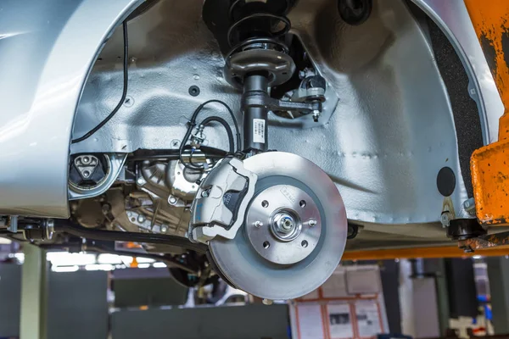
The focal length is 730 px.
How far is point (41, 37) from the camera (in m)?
1.208
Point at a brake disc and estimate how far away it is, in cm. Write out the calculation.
Pixel: (285, 230)
Edge pixels: (260, 296), (310, 162)
Span in pixels = sqrt((310 - 260)^2 + (296 - 162)^2) = 143 px
Actual span ≈ 25.8 cm
Distance = focal length * actual span / span in pixels = 730 * 25.8 / 143 = 131.7 cm
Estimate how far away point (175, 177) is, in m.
1.558
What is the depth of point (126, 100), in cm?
148.7
